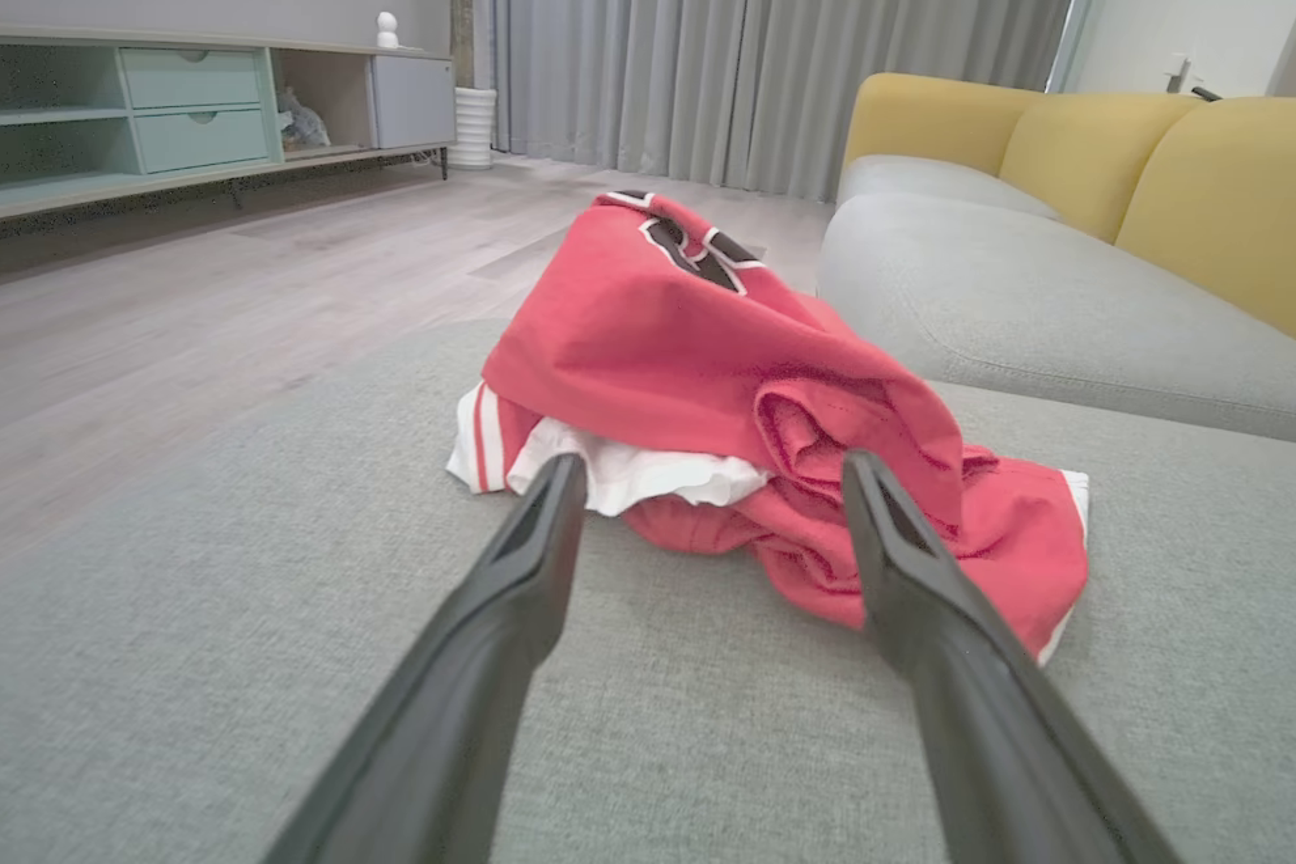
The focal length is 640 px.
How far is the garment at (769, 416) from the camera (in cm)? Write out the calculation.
Actual size: about 24.0 cm
Edges: (511, 323), (1087, 532)
Size in pixels = sqrt((1087 - 511)^2 + (532 - 323)^2) = 613 px
Depth = focal length * actual size / size in pixels = 640 * 24.0 / 613 = 25.1 cm
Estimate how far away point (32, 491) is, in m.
0.77
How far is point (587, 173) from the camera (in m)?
3.31
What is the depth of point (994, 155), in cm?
249.8
